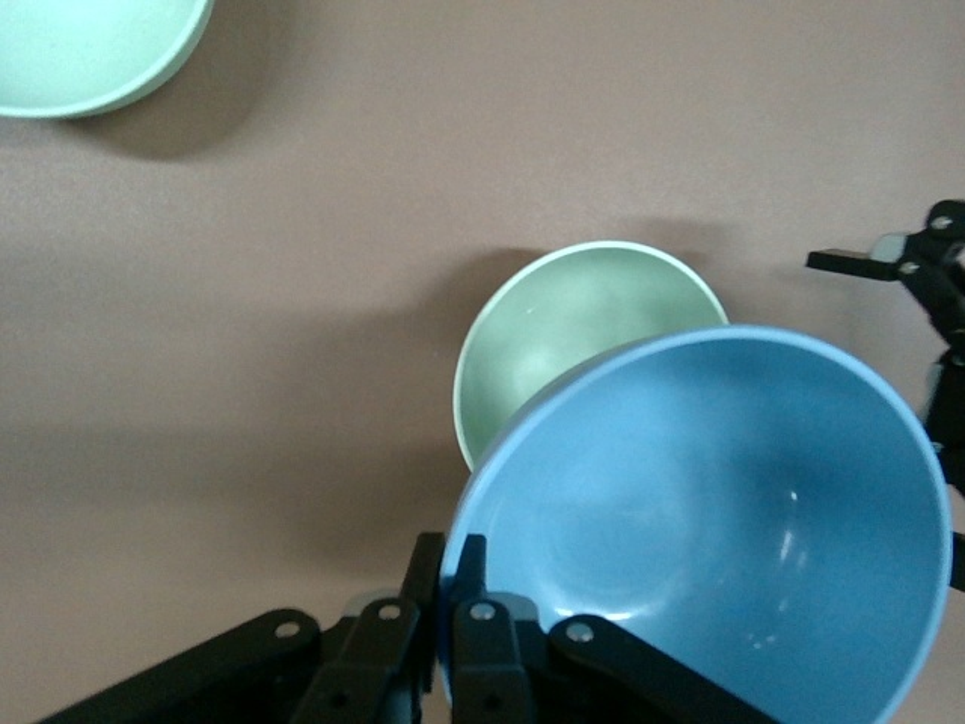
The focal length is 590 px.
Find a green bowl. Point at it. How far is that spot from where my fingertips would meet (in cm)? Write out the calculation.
Where the fingertips would meet: at (450, 589), depth ≈ 16.4 cm
Green bowl: at (581, 325), depth ≈ 30.0 cm
Ahead = object depth − fingertip depth = 30.0 − 16.4 = 13.6 cm
Right of the fingertips ≈ 5.9 cm
Down from the fingertips ≈ -8.4 cm
Straight-line distance = √(ahead² + right² + down²) = √(13.6² + 5.9² + (-8.4)²) = 17.0 cm
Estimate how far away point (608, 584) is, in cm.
18.8
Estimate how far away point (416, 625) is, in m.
0.115
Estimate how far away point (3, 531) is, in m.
0.267
